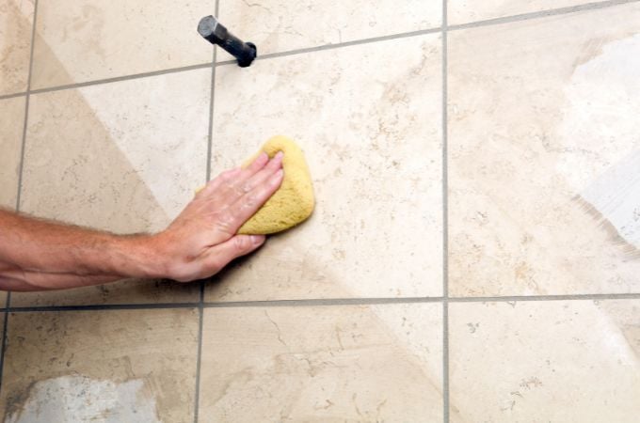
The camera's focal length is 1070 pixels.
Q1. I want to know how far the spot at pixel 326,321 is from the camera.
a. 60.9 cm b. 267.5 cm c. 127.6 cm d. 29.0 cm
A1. c

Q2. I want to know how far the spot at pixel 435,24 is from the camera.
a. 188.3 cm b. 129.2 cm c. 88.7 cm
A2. b

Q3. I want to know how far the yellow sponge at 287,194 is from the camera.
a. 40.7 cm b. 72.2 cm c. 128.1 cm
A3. c

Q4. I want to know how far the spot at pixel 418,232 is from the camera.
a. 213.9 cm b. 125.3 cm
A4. b

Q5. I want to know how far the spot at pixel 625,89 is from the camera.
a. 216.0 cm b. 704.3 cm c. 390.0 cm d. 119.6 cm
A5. d

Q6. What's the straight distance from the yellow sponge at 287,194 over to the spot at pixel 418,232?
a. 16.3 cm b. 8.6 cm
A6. a

